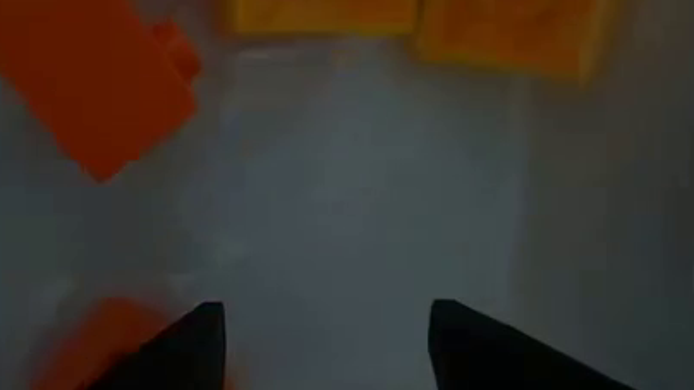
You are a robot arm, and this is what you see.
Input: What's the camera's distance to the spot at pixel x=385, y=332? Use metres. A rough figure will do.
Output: 0.16 m.
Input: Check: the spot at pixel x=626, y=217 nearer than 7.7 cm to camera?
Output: No.
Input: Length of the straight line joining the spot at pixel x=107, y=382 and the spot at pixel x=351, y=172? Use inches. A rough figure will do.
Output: 3 in.
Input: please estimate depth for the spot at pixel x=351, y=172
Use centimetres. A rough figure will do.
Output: 14 cm.
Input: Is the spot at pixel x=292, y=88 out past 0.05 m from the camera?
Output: Yes.
